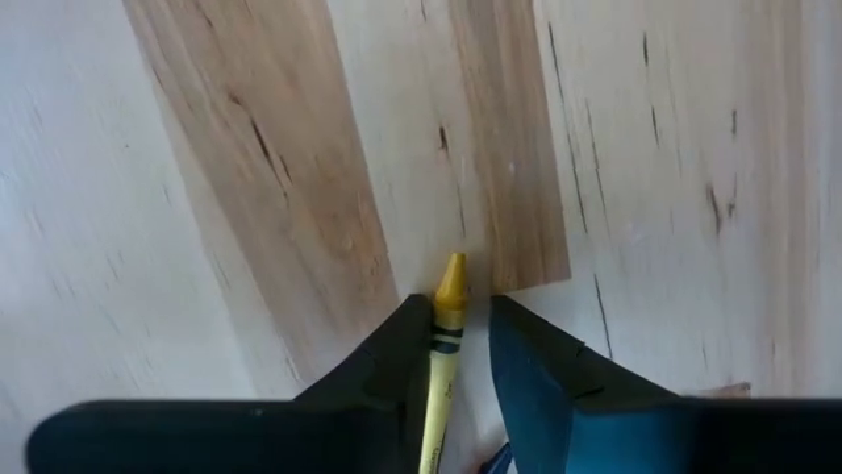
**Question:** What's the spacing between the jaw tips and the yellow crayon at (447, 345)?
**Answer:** 0.010 m

